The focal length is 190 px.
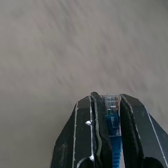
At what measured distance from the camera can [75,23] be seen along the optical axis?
13.2cm

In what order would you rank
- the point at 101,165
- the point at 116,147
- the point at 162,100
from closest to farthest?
the point at 101,165
the point at 116,147
the point at 162,100

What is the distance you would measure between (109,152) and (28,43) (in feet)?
0.315

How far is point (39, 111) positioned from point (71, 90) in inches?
0.95

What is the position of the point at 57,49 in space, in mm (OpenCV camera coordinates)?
(-18, -24, 128)

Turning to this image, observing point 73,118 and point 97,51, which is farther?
point 97,51

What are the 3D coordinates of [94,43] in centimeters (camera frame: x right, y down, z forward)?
(0.7, -2.8, 12.7)

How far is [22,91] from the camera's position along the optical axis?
12.1 cm

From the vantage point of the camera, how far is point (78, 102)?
0.279 ft

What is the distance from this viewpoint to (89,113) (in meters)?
0.074

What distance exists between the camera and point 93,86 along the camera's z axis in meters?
0.122

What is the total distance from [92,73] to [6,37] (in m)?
0.066

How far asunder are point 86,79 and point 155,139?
0.222 feet

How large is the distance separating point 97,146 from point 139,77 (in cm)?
7.2

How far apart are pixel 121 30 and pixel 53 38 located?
0.048 m

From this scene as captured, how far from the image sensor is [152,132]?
0.215ft

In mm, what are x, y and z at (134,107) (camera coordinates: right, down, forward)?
(21, 10, 77)

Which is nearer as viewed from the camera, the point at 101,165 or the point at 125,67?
the point at 101,165

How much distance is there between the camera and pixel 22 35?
130 mm

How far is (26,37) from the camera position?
12.9 cm

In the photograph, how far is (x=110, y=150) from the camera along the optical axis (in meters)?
0.062

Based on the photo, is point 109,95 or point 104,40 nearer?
point 109,95

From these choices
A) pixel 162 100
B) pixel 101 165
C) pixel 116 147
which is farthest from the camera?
pixel 162 100
